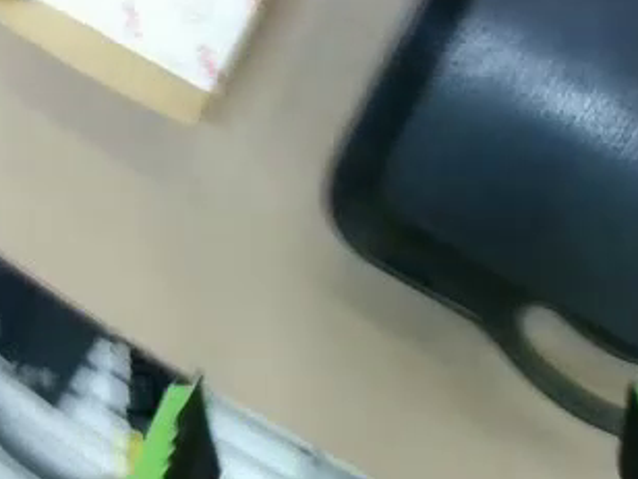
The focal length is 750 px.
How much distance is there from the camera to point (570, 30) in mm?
292

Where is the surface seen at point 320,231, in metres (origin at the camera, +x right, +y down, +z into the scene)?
(0.000, -0.004, 0.334)

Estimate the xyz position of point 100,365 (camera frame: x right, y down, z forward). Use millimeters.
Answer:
(-163, 94, 538)

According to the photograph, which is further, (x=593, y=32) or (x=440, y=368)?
(x=440, y=368)

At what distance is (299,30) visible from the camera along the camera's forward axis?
1.041ft

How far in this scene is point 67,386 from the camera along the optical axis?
553mm

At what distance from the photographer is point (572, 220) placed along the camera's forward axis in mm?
309

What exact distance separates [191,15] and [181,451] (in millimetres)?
246

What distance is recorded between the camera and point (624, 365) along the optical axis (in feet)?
1.041

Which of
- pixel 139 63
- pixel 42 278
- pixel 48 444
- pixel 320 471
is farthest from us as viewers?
pixel 48 444

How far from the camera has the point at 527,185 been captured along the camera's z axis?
311 millimetres

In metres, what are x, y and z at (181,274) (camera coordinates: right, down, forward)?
(-0.066, 0.017, 0.357)

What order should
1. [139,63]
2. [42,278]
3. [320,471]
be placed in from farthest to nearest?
[320,471] → [42,278] → [139,63]

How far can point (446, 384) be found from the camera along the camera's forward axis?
1.116 ft

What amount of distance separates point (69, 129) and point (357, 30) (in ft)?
0.490

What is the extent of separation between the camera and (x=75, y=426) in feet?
1.857

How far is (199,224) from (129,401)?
0.789 ft

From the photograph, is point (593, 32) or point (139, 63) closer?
point (593, 32)

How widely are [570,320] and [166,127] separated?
0.203 metres

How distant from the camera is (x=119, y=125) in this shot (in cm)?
34.7

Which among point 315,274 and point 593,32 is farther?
point 315,274

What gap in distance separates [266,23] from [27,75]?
127 millimetres

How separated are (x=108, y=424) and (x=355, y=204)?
341 millimetres
